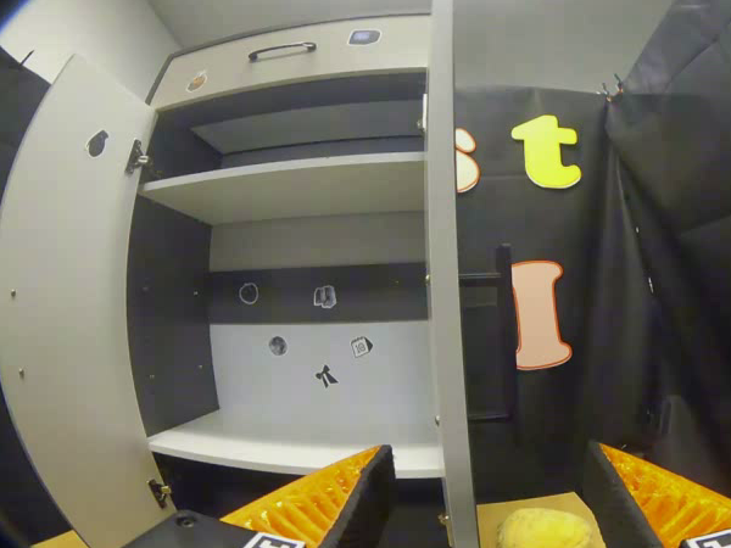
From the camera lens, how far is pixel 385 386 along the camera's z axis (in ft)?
2.288

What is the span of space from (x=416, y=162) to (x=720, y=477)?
901 millimetres

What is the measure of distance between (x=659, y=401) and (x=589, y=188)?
2.256 ft

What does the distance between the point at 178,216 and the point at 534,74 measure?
1112mm

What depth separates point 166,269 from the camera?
63.1 cm

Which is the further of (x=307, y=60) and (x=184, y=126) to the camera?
(x=184, y=126)

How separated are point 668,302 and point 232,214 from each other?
95.4 centimetres

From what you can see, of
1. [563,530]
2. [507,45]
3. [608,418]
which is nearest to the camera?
[563,530]

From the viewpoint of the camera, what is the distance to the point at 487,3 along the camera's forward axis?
1057 mm

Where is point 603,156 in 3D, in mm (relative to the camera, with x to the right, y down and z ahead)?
(661, -403, 940)

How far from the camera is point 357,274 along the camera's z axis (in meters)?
0.732

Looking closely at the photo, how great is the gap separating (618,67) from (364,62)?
104.5 cm

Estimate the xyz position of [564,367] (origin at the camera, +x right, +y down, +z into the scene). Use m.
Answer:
(0.495, 0.274, 0.880)

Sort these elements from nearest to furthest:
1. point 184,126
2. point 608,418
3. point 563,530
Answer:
point 563,530, point 184,126, point 608,418

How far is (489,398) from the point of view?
35.59 inches

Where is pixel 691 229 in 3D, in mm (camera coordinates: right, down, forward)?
(614, -108, 562)

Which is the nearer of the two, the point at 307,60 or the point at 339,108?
the point at 307,60

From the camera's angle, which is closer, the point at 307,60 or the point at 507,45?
the point at 307,60

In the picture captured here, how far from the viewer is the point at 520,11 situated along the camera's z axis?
3.384 feet

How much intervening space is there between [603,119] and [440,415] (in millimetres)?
1197

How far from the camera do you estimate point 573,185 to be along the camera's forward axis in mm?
944

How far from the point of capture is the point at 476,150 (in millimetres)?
1014

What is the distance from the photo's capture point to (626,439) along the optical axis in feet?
2.488
